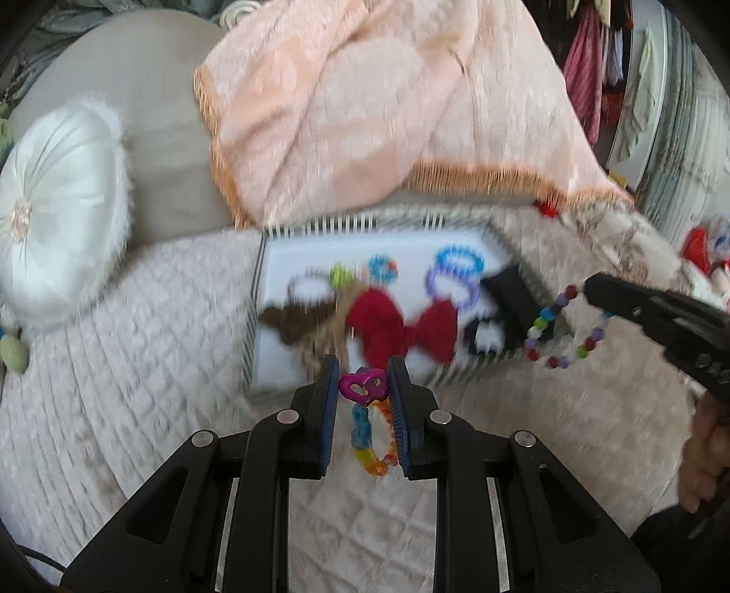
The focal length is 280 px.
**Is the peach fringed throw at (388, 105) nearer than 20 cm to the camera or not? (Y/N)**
N

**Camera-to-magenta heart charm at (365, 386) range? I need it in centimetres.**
11.4 cm

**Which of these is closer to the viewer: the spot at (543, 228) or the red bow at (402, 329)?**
The red bow at (402, 329)

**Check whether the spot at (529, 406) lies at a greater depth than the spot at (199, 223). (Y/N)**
N

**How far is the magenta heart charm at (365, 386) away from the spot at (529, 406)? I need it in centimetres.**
20.3 cm

